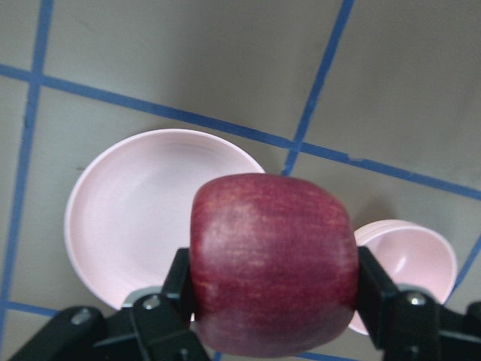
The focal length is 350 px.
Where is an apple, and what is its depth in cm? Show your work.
Pixel: (274, 268)
Edge pixels: (190, 265), (358, 265)
Size in pixels = 358 - 190 = 168 px
True size: about 6.4 cm
Depth = focal length * true size / size in pixels = 350 * 6.4 / 168 = 13.3 cm
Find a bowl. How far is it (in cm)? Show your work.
Pixel: (128, 213)
Edge pixels: (79, 276), (207, 133)
Size in pixels = sqrt((207 - 79)^2 + (276 - 133)^2) = 192 px
True size: about 18.2 cm
Depth = focal length * true size / size in pixels = 350 * 18.2 / 192 = 33.2 cm
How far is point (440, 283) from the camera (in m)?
0.362
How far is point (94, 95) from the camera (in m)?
0.313
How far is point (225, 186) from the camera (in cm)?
14.4
